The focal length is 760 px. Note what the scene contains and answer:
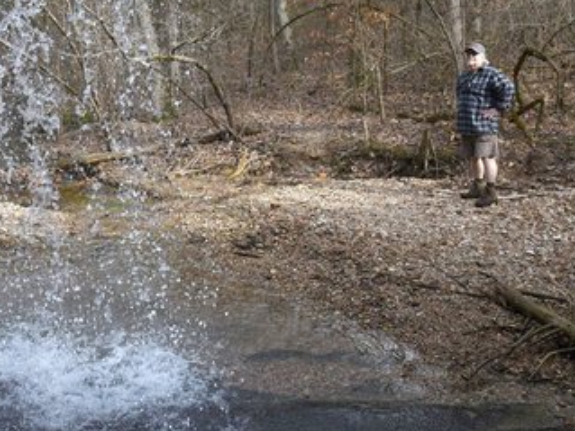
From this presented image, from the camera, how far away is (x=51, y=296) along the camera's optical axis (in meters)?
8.88

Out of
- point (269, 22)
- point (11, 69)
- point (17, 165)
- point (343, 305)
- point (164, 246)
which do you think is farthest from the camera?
point (269, 22)

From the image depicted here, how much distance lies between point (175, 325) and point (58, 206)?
19.5 ft

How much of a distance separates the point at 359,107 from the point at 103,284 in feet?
34.7

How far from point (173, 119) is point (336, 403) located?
14.2m

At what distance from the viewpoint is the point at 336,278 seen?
8.77 meters

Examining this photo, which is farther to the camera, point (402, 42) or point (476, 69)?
point (402, 42)

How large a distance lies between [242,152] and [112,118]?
16.8 feet

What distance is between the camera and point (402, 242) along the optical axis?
946 centimetres

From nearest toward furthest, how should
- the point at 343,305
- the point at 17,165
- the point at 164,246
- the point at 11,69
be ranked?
the point at 343,305
the point at 164,246
the point at 17,165
the point at 11,69

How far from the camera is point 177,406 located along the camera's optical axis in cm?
620

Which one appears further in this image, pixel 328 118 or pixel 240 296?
pixel 328 118

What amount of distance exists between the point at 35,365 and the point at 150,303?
178cm

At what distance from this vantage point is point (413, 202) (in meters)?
11.1

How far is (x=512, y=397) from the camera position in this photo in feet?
20.5

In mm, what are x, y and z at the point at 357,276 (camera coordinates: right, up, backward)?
(738, -657, -8722)

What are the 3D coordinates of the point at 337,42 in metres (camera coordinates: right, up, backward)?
(1.23, 4.39, -19.37)

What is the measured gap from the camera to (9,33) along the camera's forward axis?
18.4m

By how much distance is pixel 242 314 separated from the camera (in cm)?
809

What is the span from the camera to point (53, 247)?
420 inches

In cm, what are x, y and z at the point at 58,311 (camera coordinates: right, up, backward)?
(-258, -107, -846)

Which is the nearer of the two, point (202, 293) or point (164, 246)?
point (202, 293)

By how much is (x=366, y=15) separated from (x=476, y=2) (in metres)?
2.85
